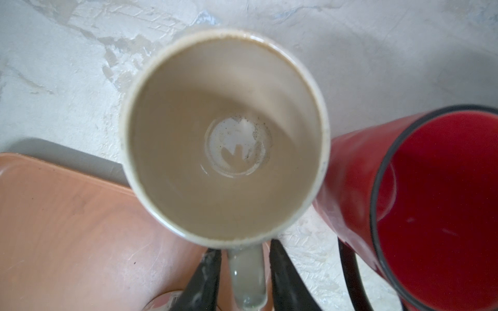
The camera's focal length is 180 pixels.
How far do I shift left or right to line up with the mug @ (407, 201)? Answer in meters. Right: 0.133 meters
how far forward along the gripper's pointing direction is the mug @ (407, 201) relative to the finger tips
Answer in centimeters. 4.8 centimeters
